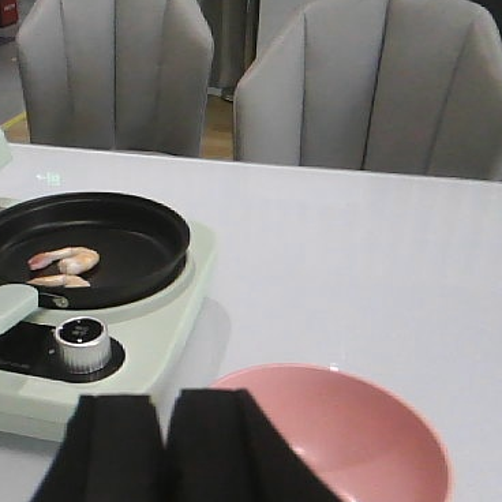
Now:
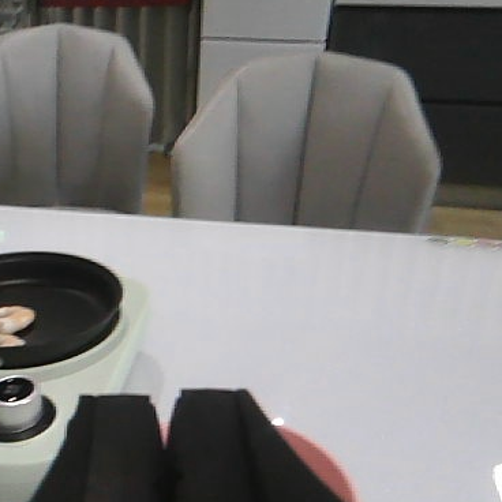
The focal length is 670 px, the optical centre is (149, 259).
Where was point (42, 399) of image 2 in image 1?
[111, 341]
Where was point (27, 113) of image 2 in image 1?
[84, 55]
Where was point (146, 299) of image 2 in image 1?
[213, 243]
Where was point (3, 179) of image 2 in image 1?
[59, 122]
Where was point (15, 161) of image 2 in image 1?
[71, 104]
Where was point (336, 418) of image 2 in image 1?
[412, 371]
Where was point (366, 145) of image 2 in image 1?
[443, 87]
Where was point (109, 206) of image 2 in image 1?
[166, 151]
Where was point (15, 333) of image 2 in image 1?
[80, 274]
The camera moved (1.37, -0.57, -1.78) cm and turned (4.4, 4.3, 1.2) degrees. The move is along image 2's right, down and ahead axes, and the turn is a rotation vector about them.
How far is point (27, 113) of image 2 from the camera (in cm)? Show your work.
In image 1: (84, 55)
Lens distortion: small
With the camera's turn undone = (84, 55) rotated by (-4.4, -4.3, -1.2) degrees = (31, 110)
Disparity in x = 31 - 27 = 4 px, too small to triangulate
Depth by eye ≈ 176.6 cm
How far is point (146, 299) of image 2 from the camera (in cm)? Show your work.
In image 1: (213, 243)
Lens distortion: small
With the camera's turn undone = (213, 243) rotated by (-4.4, -4.3, -1.2) degrees = (163, 294)
Disparity in x = 163 - 146 = 17 px
Pixels from centre = 163 - 149 = 14 px
Depth = (focal length * move right - pixels from centre * move ahead) / disparity = (670 * 1.37 - 14 * (-1.78)) / 17 = (917.9 - (-24.92)) / 17 = 942.82 / 17 = 55.5 cm
